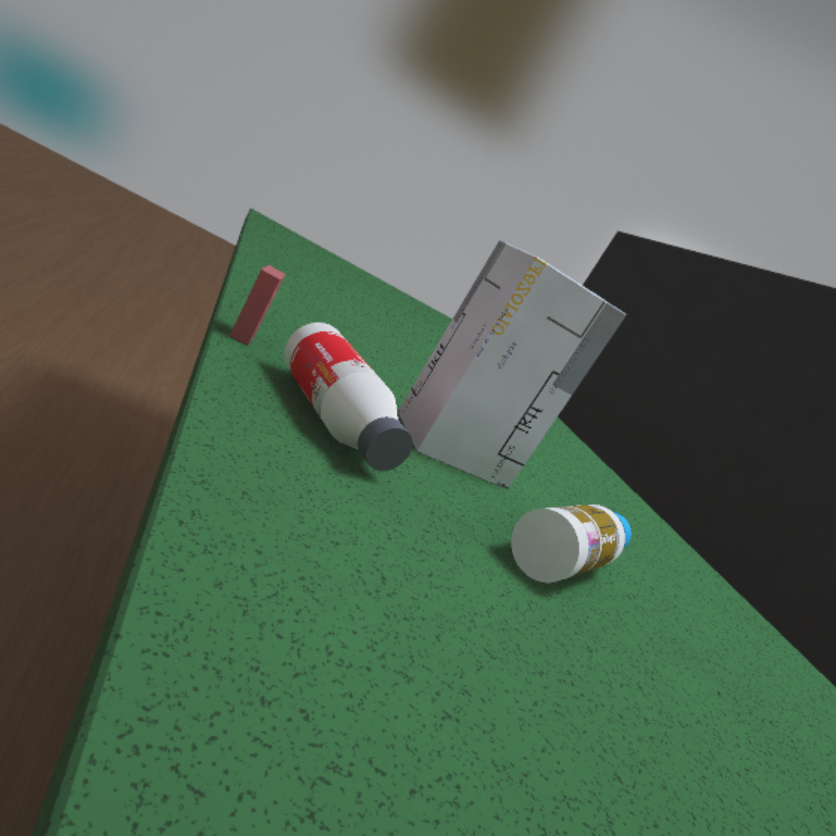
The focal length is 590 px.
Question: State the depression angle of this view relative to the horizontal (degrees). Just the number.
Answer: 15

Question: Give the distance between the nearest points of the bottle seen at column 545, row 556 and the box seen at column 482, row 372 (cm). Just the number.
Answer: 5.9

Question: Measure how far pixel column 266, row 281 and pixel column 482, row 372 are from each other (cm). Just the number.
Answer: 17.1

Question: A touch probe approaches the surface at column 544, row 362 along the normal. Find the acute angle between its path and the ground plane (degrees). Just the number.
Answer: 0

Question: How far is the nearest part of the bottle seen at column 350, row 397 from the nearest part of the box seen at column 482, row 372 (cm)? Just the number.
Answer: 5.0

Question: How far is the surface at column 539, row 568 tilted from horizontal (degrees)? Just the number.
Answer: 90

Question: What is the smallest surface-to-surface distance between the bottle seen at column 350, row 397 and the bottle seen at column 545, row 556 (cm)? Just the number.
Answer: 7.8

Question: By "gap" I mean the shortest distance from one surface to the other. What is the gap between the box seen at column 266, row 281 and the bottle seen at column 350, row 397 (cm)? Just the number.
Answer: 3.2

